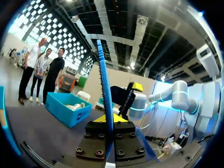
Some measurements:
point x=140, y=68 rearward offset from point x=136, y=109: 6.78 metres.
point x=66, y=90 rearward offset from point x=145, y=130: 1.42 metres.
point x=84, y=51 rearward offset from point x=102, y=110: 5.26 metres.
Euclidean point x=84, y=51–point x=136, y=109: 8.32 metres.
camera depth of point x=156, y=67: 6.21 metres.
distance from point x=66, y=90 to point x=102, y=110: 2.50 metres.
